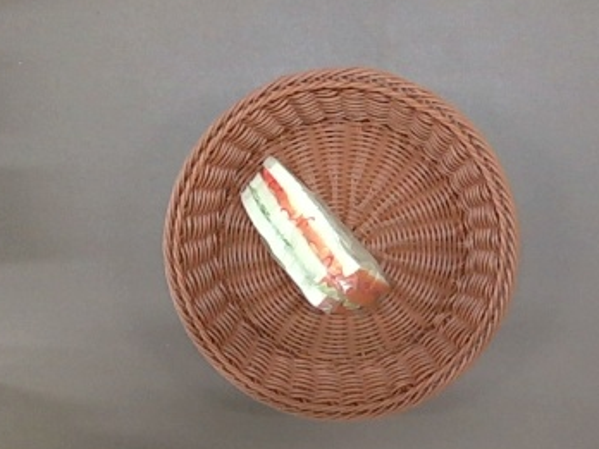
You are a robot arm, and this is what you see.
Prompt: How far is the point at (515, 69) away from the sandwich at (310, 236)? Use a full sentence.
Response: The sandwich at (310, 236) lies at a distance from the point at (515, 69) of about 24.3 centimeters.

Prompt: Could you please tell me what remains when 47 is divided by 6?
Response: A remainder of 5

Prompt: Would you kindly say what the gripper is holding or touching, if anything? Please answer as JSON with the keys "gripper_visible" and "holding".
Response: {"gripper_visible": false, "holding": null}

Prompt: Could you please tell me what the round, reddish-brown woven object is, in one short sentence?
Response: It is a round wicker-style basket.

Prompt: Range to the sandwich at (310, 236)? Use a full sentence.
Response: From the viewpoint of this photo, the sandwich at (310, 236) is 50.6 centimeters away.

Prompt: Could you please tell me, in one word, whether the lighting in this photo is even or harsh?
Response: Even

